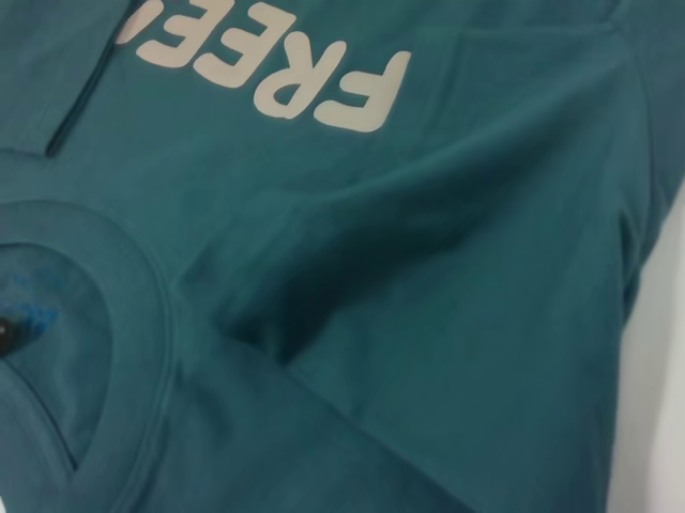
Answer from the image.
The camera's distance to the point at [242, 275] comes out to 0.245 m.
The depth of the point at [75, 330] is 0.265 m.
Between the point at [152, 44] and the point at [391, 369], the nearer to the camera turns out to be the point at [391, 369].
The point at [204, 327] lies at roughly 0.248 m from the camera.
